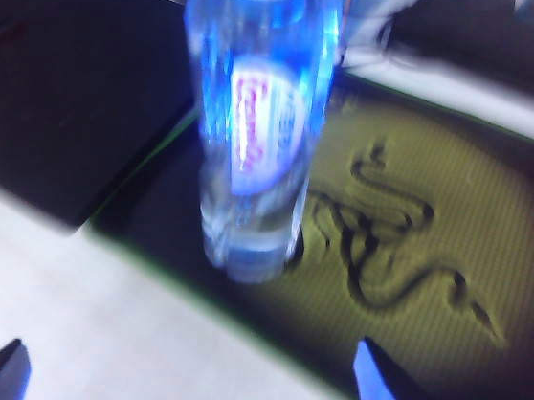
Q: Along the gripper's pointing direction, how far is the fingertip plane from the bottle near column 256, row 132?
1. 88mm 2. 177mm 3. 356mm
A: 1. 88mm
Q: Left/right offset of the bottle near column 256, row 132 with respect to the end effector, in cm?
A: 1.6cm right.
